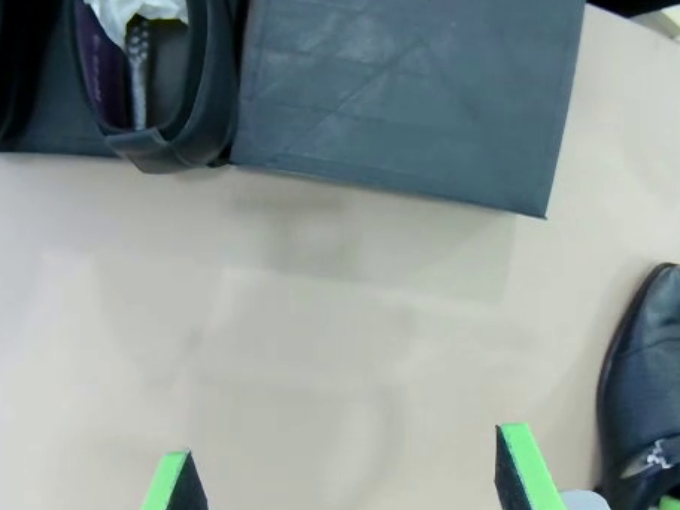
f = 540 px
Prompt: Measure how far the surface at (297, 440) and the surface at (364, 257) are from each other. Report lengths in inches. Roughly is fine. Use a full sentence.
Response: The vector from the surface at (297, 440) to the surface at (364, 257) has a length of 6 inches.

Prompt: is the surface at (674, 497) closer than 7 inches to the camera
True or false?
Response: false

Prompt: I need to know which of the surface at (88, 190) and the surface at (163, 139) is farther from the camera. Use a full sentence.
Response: Of the surface at (88, 190) and the surface at (163, 139), the more distant from the viewpoint is the surface at (88, 190).

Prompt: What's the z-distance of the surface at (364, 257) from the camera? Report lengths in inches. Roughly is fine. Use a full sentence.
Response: Seen from the camera, the surface at (364, 257) lies at a depth of 16 inches.

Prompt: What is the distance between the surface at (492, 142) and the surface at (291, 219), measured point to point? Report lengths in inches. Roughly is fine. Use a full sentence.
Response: As the crow flies, the surface at (492, 142) to the surface at (291, 219) is 6 inches.

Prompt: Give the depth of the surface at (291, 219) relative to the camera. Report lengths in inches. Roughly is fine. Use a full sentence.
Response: The distance from the camera to the surface at (291, 219) is 16 inches.

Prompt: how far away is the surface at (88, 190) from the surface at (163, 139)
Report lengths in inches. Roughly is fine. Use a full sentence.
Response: The surface at (163, 139) and the surface at (88, 190) sit about 7 inches from each other.

